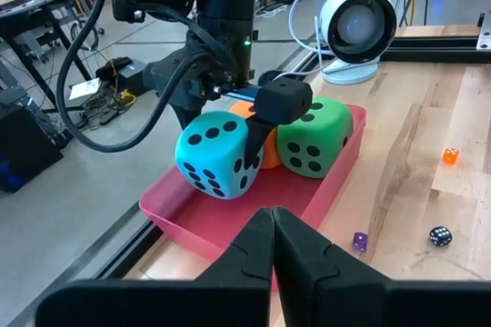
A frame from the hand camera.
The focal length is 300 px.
Operator: Tell me the along-axis distance from the gripper's tips to the orange die at column 274, row 160.
Robot: 28.5 cm.
Operator: Tell me the along-axis distance from the gripper's tips to the green die at column 312, row 139.
Robot: 24.3 cm.
Operator: Tell me the along-axis distance from the gripper's tips to the pink tray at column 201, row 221.
Robot: 24.0 cm.
Operator: Tell me the along-axis distance from the gripper's tips to the teal die at column 209, row 154.
Robot: 20.1 cm.
Operator: how much to nudge the hand left or right for the pink tray
Robot: Left 6.8 cm.
